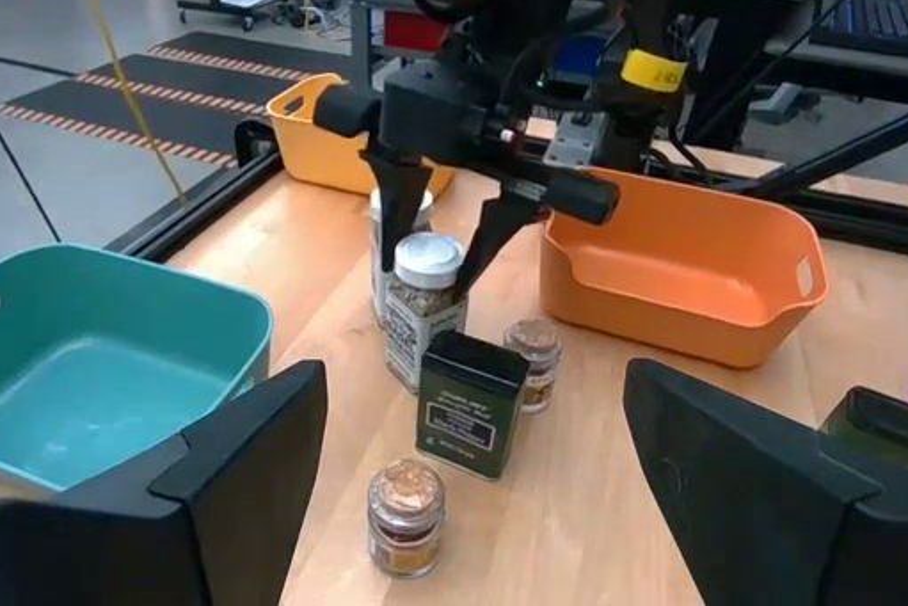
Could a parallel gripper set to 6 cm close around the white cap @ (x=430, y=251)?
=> yes
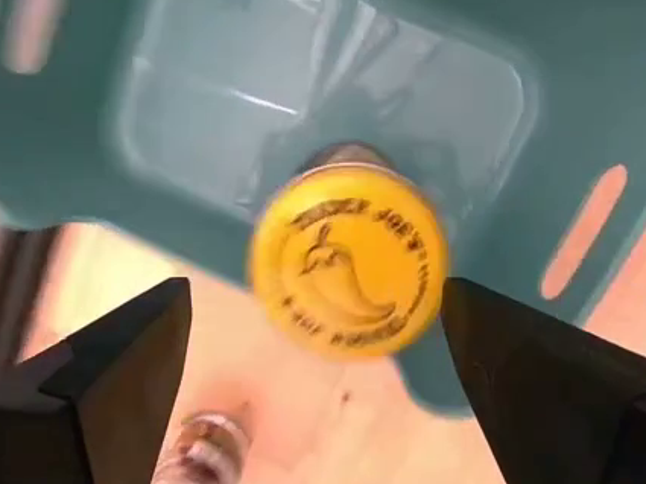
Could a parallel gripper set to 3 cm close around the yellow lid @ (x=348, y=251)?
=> no
